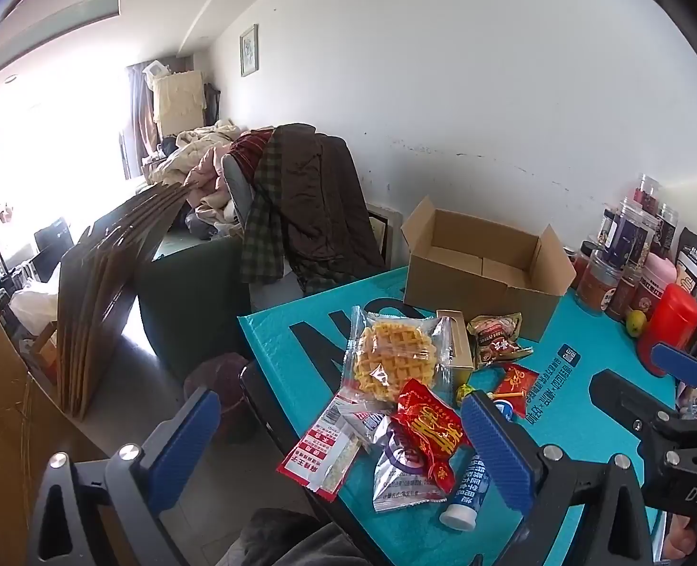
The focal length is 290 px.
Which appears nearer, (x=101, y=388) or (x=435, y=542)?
(x=435, y=542)

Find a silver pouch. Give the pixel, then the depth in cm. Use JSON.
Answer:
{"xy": [397, 478], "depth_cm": 18.6}

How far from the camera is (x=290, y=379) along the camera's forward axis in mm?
313

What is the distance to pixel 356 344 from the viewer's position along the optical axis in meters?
0.305

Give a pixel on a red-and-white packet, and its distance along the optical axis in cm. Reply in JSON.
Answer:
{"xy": [324, 453], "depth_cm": 23.4}

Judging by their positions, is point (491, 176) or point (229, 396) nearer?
point (491, 176)

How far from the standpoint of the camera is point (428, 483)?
0.192m

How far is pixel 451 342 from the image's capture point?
313 mm

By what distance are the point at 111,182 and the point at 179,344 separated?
114.83 inches

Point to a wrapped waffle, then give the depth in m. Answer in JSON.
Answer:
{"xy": [396, 358], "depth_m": 0.285}

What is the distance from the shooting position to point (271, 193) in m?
0.781

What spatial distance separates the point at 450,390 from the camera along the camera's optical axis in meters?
0.292

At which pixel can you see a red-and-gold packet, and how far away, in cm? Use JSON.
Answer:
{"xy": [428, 425], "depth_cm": 23.0}

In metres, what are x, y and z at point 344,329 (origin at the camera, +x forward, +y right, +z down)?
(0.394, -0.005, 0.063)

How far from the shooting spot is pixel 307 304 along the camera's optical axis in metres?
0.423

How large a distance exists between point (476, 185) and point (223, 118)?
7.996 ft

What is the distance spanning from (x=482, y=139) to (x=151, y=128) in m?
2.957

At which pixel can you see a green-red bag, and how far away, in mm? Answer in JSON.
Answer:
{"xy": [498, 341], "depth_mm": 323}

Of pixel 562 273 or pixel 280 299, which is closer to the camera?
pixel 562 273

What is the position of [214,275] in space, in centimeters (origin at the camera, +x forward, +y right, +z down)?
(94.4, -46.7, -3.2)

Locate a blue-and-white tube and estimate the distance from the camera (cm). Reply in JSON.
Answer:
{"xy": [469, 487], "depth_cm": 18.8}

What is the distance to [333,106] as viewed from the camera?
1.124 metres

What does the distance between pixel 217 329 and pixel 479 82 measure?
121.2 cm
